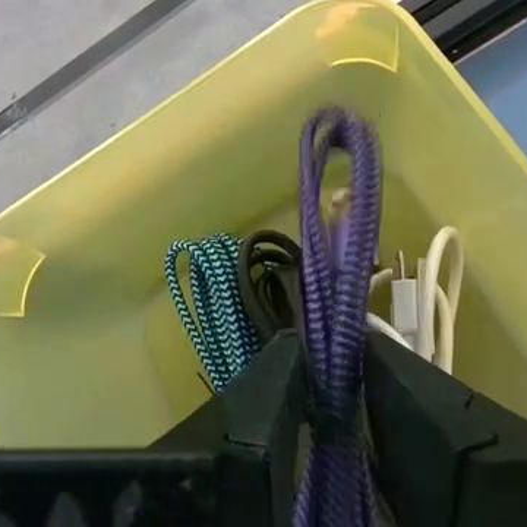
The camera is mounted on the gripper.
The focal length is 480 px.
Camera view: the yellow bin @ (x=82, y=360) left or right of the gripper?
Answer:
The answer is left.
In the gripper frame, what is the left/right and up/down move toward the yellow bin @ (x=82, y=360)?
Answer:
Move 7.6 centimeters left and 2.4 centimeters down.
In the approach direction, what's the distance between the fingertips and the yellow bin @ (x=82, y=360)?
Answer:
3.5 centimeters in the pointing direction.
